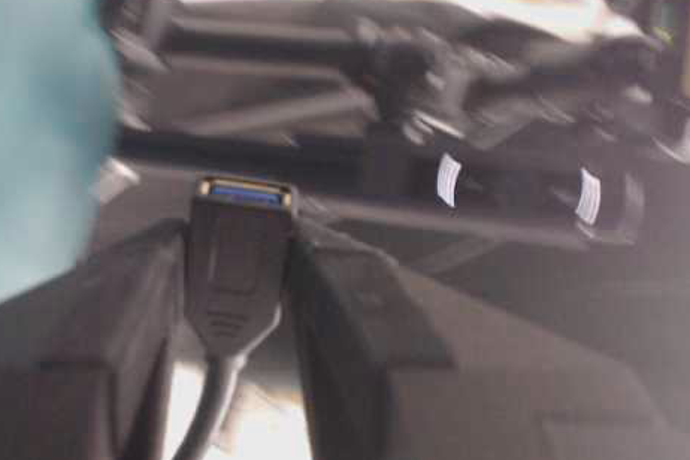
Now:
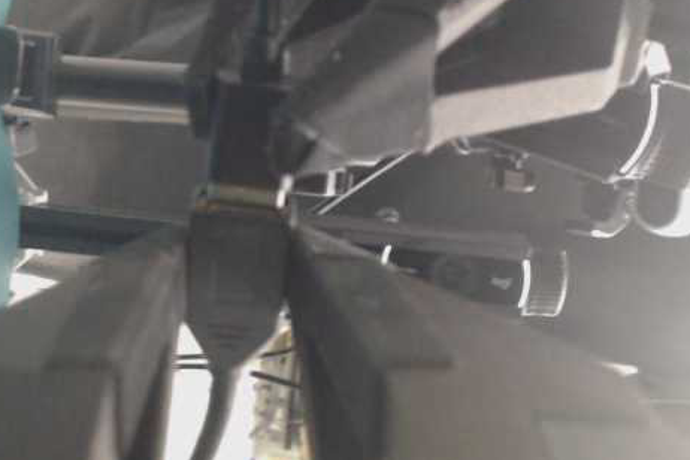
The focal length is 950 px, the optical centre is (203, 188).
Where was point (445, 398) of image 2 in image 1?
on the gripper
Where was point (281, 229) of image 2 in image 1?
moved
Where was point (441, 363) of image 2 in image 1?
on the gripper
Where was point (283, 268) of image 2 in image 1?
moved
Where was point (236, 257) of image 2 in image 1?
moved
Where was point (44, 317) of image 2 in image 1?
on the gripper
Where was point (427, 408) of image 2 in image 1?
on the gripper
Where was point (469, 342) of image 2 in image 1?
on the gripper
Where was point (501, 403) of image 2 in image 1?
on the gripper
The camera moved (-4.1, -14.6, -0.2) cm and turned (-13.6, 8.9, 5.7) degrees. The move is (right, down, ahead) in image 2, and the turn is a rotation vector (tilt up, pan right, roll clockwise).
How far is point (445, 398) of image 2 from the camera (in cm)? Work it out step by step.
In image 1: it moves with the camera, so can't triangulate
Depth ~ 7.7 cm
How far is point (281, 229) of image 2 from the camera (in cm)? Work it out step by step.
In image 1: it moved, so can't triangulate
Depth ~ 15.5 cm
